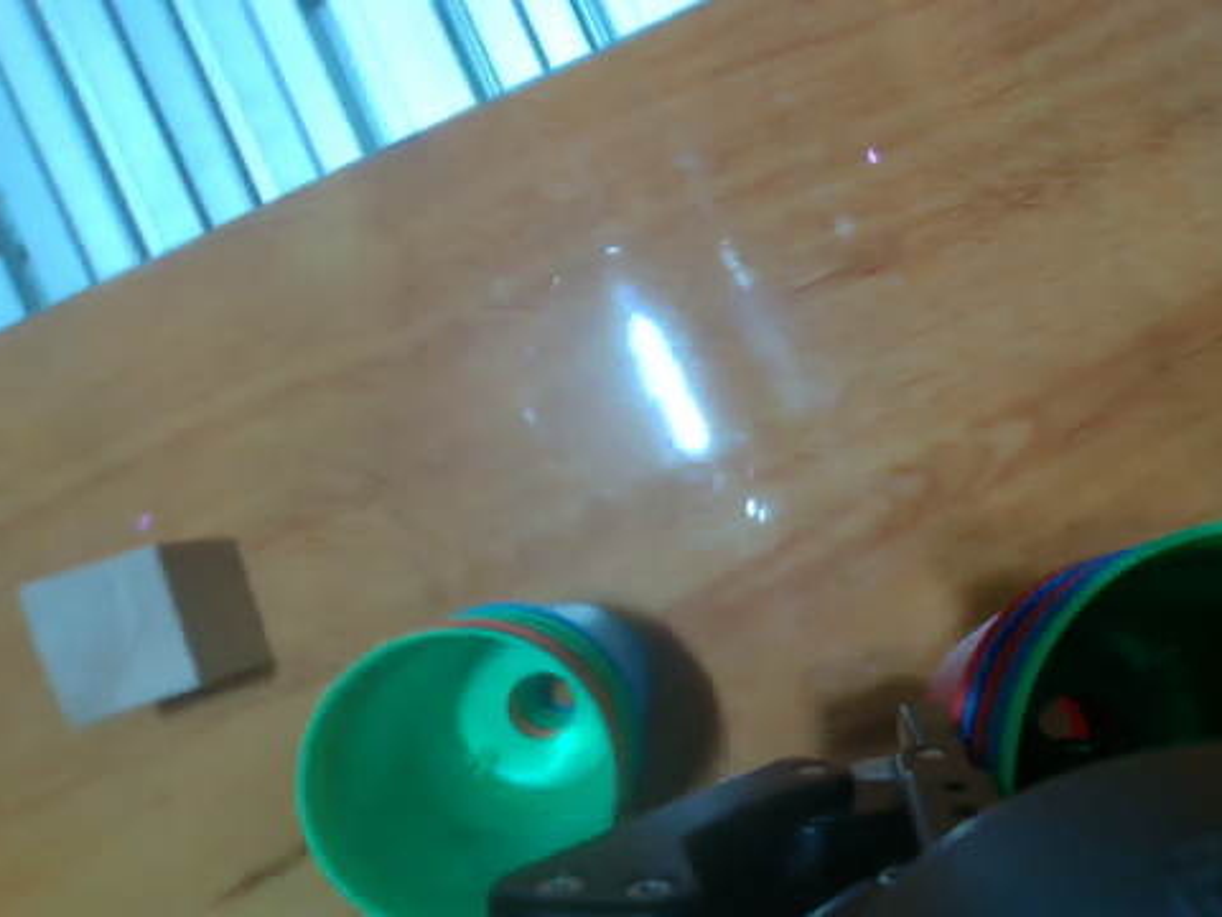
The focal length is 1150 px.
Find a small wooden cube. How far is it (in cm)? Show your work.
Pixel: (146, 622)
Edges: (122, 553), (167, 699)
Span in pixels = sqrt((167 - 122)**2 + (699 - 553)**2) = 153 px
Physical span ~ 4.9 cm
Depth = focal length * physical span / span in pixels = 1150 * 4.9 / 153 = 36.8 cm
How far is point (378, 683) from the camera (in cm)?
30.0
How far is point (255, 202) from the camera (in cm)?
41.9
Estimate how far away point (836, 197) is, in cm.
41.1
